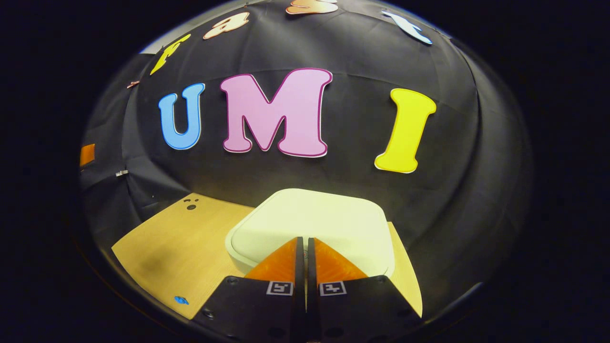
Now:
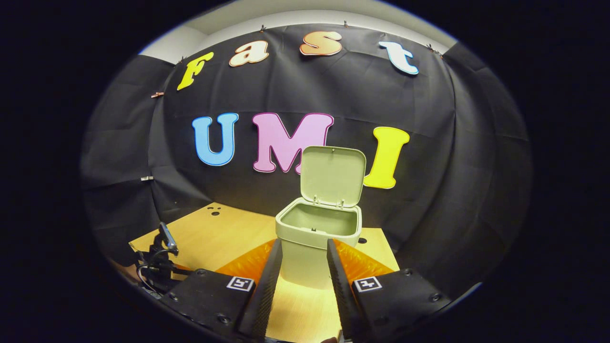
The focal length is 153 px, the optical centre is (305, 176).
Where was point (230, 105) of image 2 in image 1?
[197, 75]
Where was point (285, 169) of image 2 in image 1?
[264, 147]
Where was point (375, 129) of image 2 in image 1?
[393, 91]
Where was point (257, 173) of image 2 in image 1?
[229, 155]
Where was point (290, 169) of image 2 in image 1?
[272, 146]
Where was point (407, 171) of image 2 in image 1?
[429, 152]
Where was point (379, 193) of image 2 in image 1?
[394, 179]
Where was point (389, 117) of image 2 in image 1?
[409, 79]
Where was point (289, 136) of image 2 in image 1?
[269, 100]
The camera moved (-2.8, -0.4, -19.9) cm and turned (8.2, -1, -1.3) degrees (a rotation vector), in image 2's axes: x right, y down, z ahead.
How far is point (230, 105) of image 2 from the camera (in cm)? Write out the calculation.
Same point in image 1: (197, 75)
Lens distortion: too large to triangulate
Estimated depth ≈ 59.4 cm
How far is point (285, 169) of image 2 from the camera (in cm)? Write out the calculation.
Same point in image 1: (264, 147)
Lens distortion: small
With the camera's turn undone = (264, 147) rotated by (-8.2, 1, 1.3) degrees = (268, 168)
Disparity in x = 268 - 285 = -17 px
Pixels from centre = 268 - 305 = -37 px
Depth = (focal length × move right - pixels from centre × move ahead) / disparity = (153 × (-2.8) - (-37) × (-19.9)) / (-17) = (-428.4 - 736.3) / (-17) = -1164.7 / (-17) = 68.5 cm
